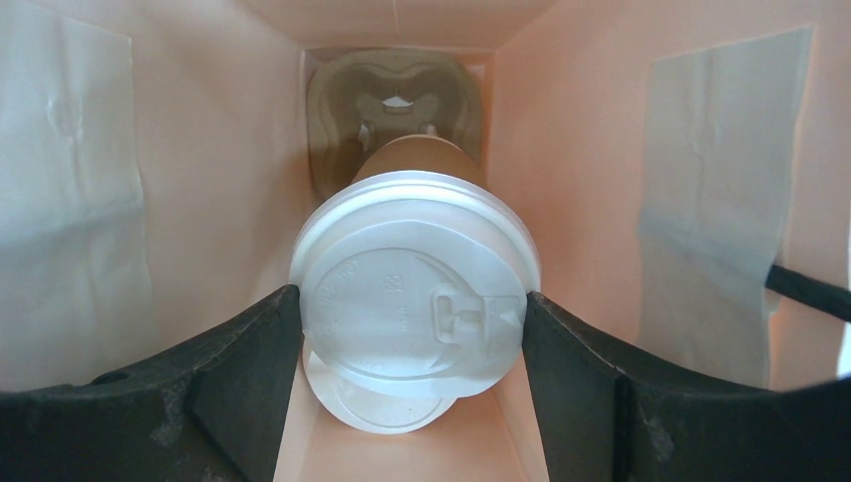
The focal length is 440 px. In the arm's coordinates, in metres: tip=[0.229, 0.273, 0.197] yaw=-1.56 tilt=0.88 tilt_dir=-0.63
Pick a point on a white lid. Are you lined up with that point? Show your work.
White lid: at (414, 271)
Spot straight below the gripper: (411, 299)
Error right in the image ≈ -0.008 m
Error up in the image ≈ 0.014 m
Image right, in the arm's axes = (cos(yaw), sin(yaw)) = (cos(-1.56), sin(-1.56)) = (0.011, -1.000)
Image up, in the arm's axes = (-sin(yaw), cos(yaw)) = (1.000, 0.011)
Move = error right × image right + error up × image up = -0.008 × (0.011, -1.000) + 0.014 × (1.000, 0.011) = (0.014, 0.008) m
Target = tip + move = (0.229, 0.273) + (0.014, 0.008) = (0.243, 0.281) m
Length of the move = √(0.014² + 0.008²) = 0.016 m
Lined up (within 0.02 m)? 0.016 < 0.02, so yes
